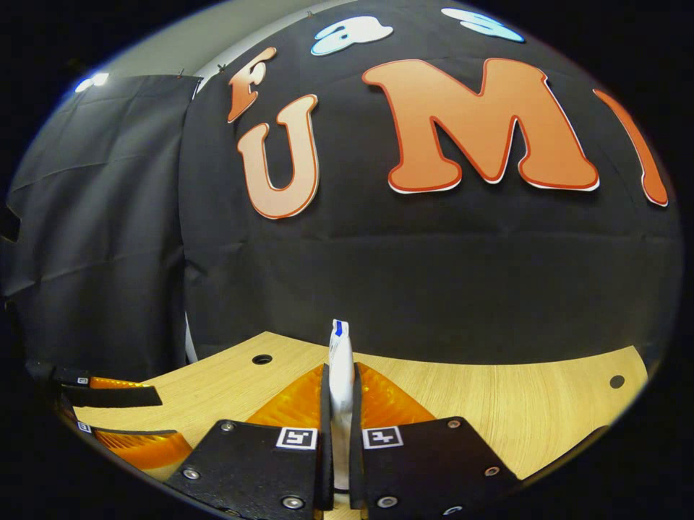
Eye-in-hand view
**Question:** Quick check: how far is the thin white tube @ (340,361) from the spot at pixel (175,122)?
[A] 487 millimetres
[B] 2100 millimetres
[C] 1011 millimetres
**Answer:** C

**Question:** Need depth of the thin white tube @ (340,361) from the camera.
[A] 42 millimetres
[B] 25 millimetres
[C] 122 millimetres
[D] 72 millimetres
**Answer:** C

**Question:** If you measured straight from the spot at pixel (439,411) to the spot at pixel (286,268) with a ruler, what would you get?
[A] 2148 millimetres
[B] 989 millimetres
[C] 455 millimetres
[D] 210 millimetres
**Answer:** C

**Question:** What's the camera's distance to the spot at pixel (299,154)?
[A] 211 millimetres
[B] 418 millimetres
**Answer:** B

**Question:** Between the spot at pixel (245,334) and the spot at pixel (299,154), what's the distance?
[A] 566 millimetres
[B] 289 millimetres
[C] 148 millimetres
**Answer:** A

